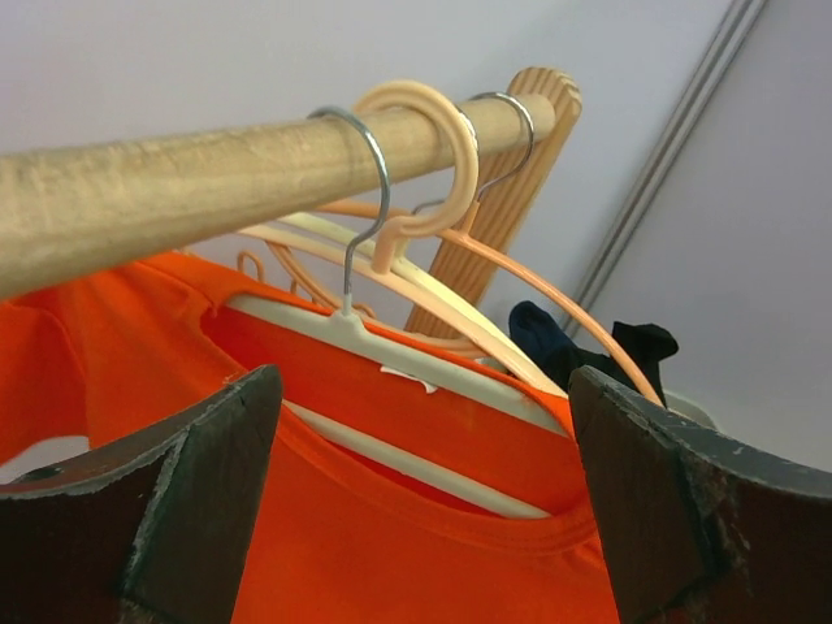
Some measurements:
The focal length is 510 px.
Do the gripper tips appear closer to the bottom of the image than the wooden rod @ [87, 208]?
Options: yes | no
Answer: yes
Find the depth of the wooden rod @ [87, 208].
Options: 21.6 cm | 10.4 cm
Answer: 10.4 cm
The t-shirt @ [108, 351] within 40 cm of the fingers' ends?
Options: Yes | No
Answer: Yes
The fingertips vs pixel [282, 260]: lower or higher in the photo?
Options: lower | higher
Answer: lower
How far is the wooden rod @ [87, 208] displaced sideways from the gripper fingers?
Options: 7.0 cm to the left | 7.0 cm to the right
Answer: 7.0 cm to the left
